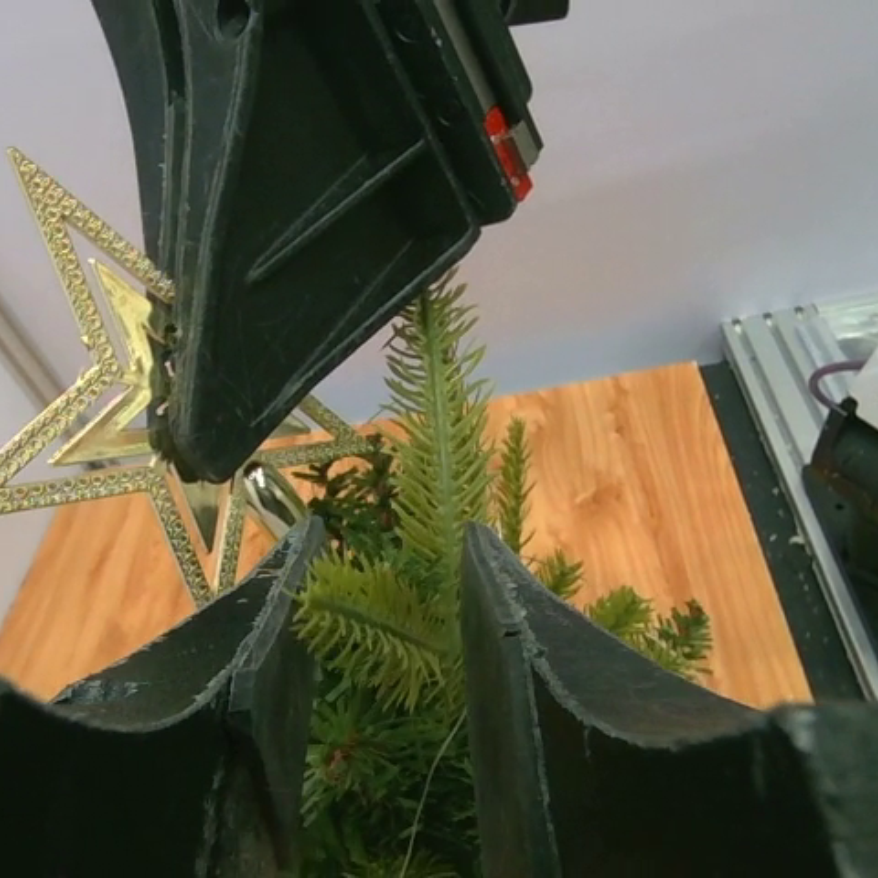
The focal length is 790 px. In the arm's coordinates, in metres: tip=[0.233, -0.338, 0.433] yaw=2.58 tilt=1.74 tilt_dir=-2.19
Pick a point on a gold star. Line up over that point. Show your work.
Gold star: at (198, 507)
Going straight down, the gripper lands at: (402, 562)
Gap right in the picture ~ -0.033 m
Gap up in the picture ~ 0.003 m
Picture right, in the arm's axes = (cos(yaw), sin(yaw)) = (cos(2.58), sin(2.58)) = (-0.846, 0.533)
Picture up, in the arm's axes = (-sin(yaw), cos(yaw)) = (-0.533, -0.846)
Move = gap right * picture right + gap up * picture up = -0.033 * (-0.846, 0.533) + 0.003 * (-0.533, -0.846) = (0.026, -0.020) m
New position = tip + move = (0.233, -0.338) + (0.026, -0.020) = (0.259, -0.358) m
Distance to move = sqrt(0.026**2 + (-0.020)**2) = 0.033 m
Lined up to begin with (within 0.02 m)? 0.033 >= 0.02, so no
